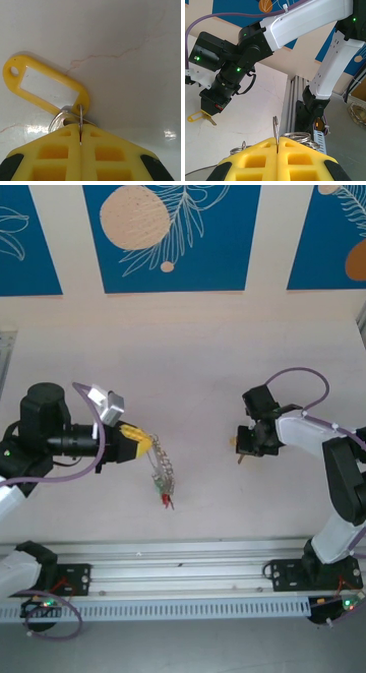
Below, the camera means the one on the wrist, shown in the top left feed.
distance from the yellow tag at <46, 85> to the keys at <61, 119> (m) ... 0.020
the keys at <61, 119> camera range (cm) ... 9.8
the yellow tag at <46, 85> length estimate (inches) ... 2.0
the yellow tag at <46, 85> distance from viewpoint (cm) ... 9.8
